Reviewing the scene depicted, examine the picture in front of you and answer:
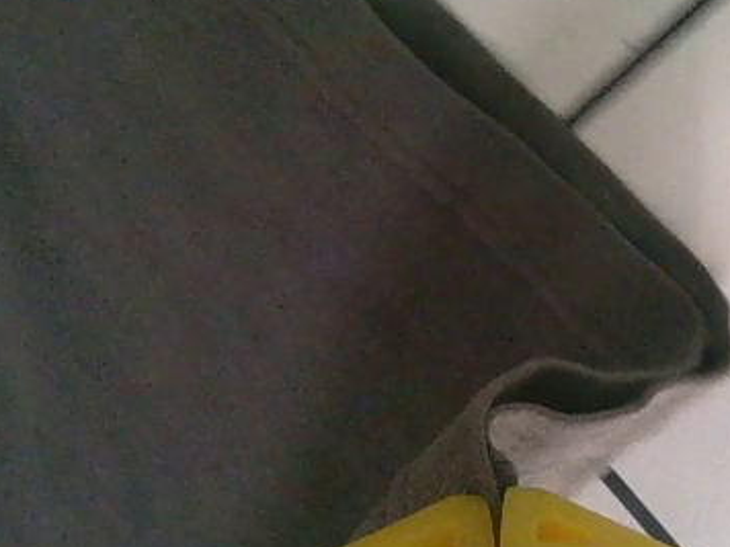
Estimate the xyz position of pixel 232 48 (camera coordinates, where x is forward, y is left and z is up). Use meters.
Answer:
(0.183, 0.029, 0.050)

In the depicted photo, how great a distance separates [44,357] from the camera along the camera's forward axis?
232 mm

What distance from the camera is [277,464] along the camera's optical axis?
20.1cm

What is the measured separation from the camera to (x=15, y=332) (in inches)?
9.25

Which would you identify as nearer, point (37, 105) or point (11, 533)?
point (37, 105)

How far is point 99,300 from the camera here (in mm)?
219

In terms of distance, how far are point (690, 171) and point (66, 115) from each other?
0.149 m

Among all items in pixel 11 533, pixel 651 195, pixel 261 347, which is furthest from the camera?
pixel 11 533

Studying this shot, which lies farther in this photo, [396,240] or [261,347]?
[261,347]

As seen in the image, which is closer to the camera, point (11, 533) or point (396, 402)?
point (396, 402)

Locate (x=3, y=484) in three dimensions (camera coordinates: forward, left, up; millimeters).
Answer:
(247, 101, -59)

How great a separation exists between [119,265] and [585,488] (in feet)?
0.412

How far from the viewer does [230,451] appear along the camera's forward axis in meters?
0.207

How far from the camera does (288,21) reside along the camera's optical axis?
6.91 inches

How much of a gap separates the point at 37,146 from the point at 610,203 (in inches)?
5.69

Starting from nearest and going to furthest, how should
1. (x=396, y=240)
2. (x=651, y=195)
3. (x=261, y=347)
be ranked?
1. (x=651, y=195)
2. (x=396, y=240)
3. (x=261, y=347)

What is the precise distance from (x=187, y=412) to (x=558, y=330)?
9.9 cm

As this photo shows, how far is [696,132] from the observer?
145 millimetres

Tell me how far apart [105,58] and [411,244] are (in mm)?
88

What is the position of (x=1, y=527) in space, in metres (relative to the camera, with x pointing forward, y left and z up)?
(0.251, 0.103, -0.073)

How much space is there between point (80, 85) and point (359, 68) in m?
0.075

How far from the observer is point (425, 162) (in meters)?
0.166

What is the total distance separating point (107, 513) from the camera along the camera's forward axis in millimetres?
232
